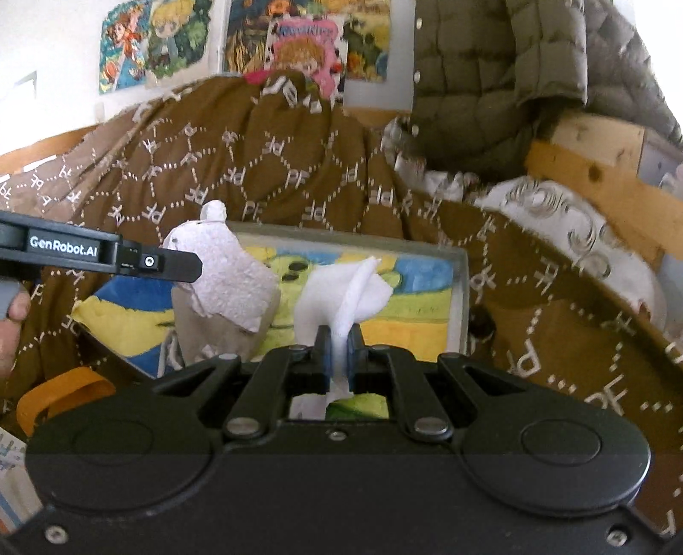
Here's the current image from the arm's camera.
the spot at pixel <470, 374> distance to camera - 7.8 centimeters
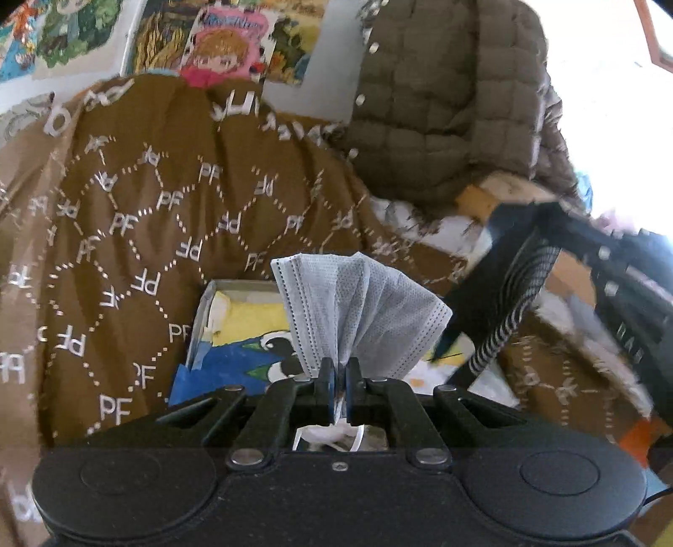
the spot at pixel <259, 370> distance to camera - 34.0 centimeters
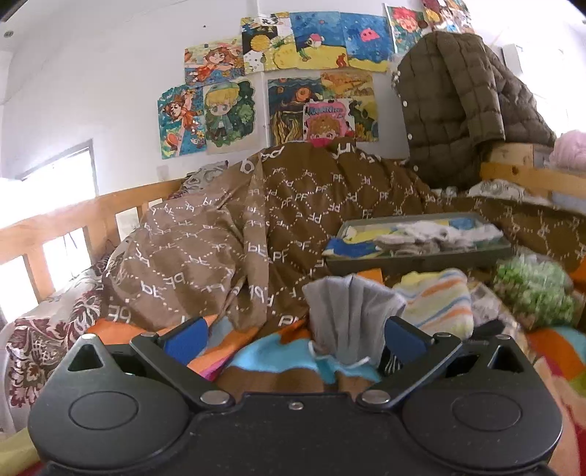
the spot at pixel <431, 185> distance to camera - 93.0 centimeters
